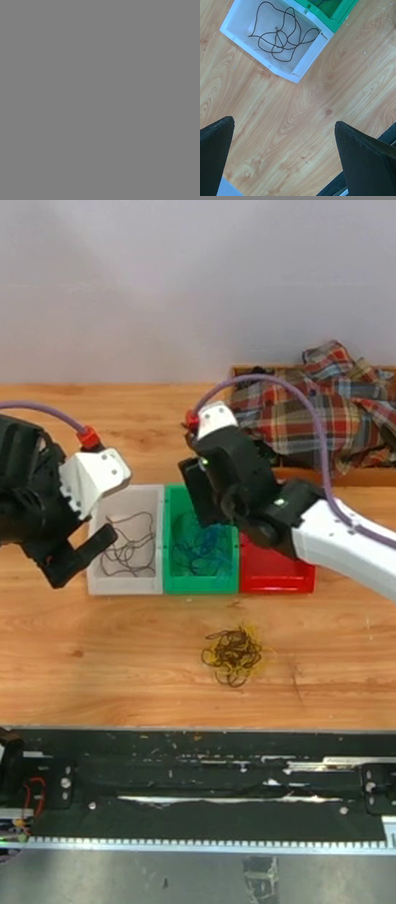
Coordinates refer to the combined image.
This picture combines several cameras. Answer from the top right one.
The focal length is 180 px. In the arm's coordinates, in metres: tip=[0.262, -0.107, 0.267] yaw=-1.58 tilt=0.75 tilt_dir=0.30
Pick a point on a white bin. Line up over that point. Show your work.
White bin: pixel (300, 65)
Where the gripper would land: (316, 90)
Offset right in the image ≈ -0.029 m
Offset up in the image ≈ 0.052 m
Image right, in the arm's axes = (cos(yaw), sin(yaw)) = (cos(-1.58), sin(-1.58)) = (-0.009, -1.000)
Image up, in the arm's axes = (-sin(yaw), cos(yaw)) = (1.000, -0.009)
Move = offset right × image right + offset up × image up = -0.029 × (-0.009, -1.000) + 0.052 × (1.000, -0.009) = (0.052, 0.029) m
Goal = tip + move = (0.262, -0.107) + (0.052, 0.029) = (0.314, -0.078) m
Length of the move = √(0.052² + 0.029²) = 0.060 m
Already lined up (within 0.02 m)? 0.060 ≥ 0.02, so no
